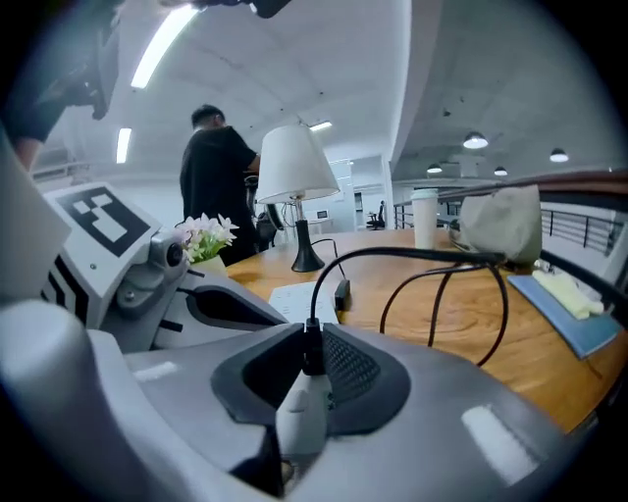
Q1. Is the distance from the camera to point (425, 199) smaller than the distance from the camera to point (375, 204)? Format: JSON
A1. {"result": true}

Q2. Of point (327, 175) and point (308, 264), which is a longer way from the camera? Format: JSON
A2. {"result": "point (308, 264)"}

Q3. How much farther away does point (271, 275) sit than point (183, 266) (centimeters)? Format: JSON
A3. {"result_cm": 30.8}

Q4. how far between point (327, 175) and point (183, 266)
[centimeters] Format: JSON
A4. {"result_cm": 30.2}

